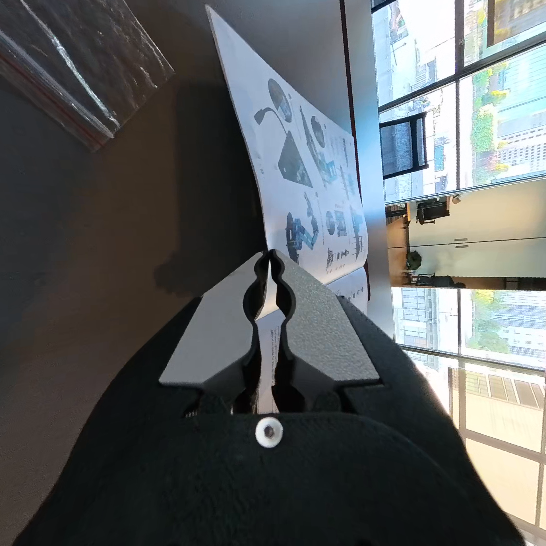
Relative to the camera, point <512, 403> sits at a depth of 2.9 meters.
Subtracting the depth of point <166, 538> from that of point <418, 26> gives 2.5 meters.
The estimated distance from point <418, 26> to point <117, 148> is 4.0 meters.
